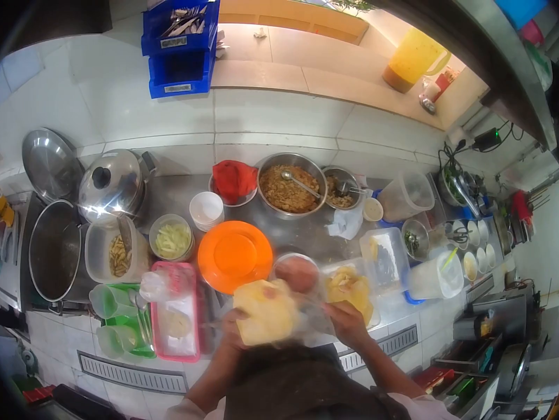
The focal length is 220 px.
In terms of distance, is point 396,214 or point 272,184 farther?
point 396,214

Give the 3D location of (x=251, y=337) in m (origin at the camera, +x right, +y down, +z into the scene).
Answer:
(-0.067, 0.278, 0.410)

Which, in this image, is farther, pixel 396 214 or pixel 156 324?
pixel 396 214

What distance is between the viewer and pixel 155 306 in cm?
49.2

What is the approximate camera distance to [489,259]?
32.09 inches

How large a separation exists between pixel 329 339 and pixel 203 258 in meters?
0.44

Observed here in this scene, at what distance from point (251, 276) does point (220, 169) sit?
0.34 metres

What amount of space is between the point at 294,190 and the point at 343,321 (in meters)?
0.42

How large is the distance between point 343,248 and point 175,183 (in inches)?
25.35

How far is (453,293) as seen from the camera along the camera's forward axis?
1.735 ft

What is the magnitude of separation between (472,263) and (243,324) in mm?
1182

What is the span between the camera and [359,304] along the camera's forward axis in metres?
0.60

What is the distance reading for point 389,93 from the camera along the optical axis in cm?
66.1

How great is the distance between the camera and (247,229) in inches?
22.66

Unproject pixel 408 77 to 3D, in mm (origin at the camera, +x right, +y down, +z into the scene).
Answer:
(489, -522, 603)

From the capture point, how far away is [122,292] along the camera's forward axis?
49.7 centimetres

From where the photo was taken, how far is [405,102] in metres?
0.65

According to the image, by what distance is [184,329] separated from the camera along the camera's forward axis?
502mm

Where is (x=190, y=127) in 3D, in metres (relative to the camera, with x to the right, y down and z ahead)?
(-0.275, -0.248, 0.580)

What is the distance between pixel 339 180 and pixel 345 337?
559 millimetres
